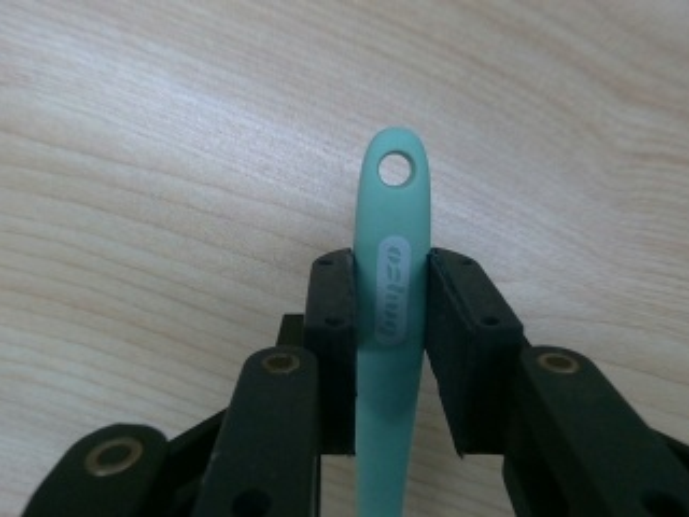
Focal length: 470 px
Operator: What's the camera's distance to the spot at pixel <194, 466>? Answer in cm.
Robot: Roughly 6.6 cm.
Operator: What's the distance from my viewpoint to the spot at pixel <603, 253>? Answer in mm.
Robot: Looks like 140 mm.
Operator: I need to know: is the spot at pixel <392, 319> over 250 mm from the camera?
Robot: No
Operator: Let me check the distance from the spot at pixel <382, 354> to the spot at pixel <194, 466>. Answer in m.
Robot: 0.051 m
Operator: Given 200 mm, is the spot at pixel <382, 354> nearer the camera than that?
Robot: Yes
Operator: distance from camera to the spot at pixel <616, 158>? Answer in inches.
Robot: Its depth is about 5.5 in.
